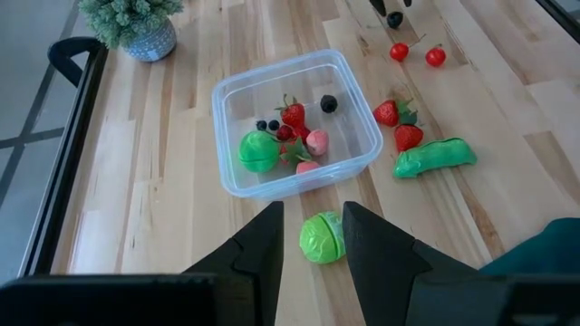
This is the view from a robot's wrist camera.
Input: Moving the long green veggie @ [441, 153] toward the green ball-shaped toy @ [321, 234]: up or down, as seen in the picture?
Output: down
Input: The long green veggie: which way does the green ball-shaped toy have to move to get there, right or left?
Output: right
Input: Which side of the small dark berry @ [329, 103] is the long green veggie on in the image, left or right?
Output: right
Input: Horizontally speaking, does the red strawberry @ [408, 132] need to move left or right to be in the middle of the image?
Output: left
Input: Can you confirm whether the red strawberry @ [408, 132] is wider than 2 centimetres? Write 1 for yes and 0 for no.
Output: 1
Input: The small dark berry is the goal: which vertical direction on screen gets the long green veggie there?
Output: up
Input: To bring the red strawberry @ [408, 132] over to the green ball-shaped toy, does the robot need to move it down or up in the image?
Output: down
